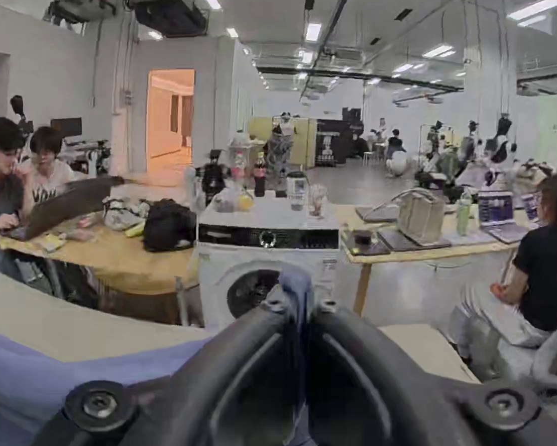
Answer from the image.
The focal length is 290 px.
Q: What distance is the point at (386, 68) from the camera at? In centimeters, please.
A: That's 722.2 cm.
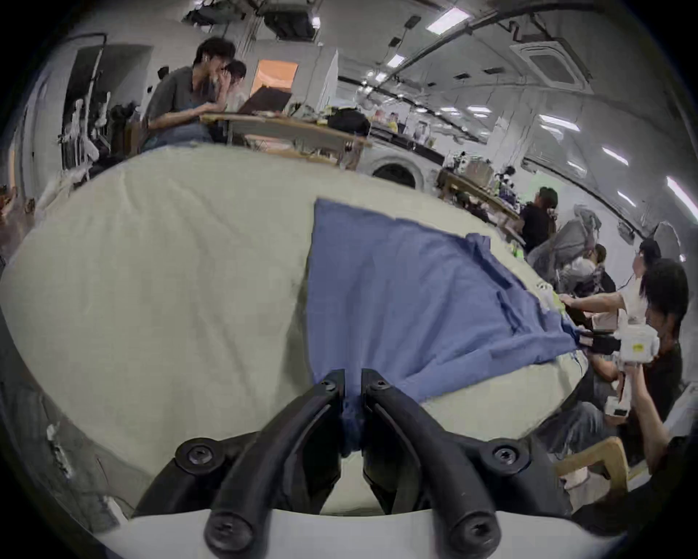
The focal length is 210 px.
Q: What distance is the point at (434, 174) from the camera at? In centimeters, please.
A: That's 129.0 cm.
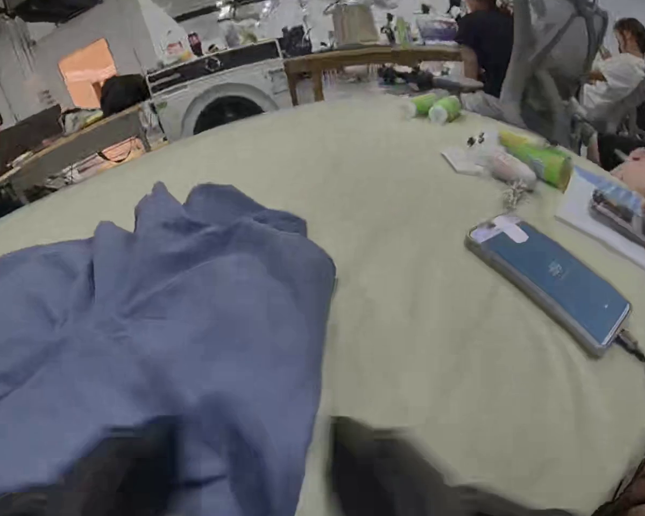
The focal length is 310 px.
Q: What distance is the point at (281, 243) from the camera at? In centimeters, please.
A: That's 22.8 cm.
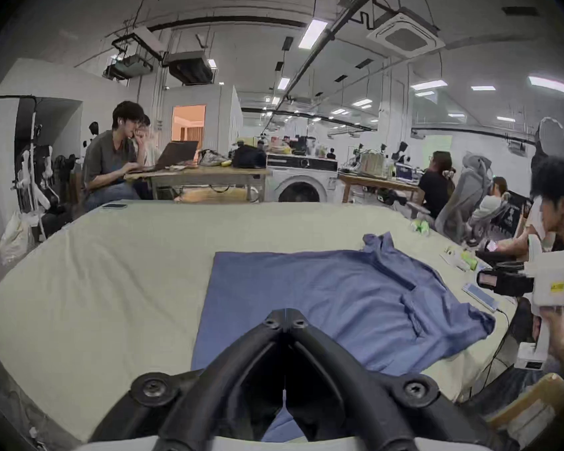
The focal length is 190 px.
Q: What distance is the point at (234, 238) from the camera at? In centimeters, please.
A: That's 62.0 cm.
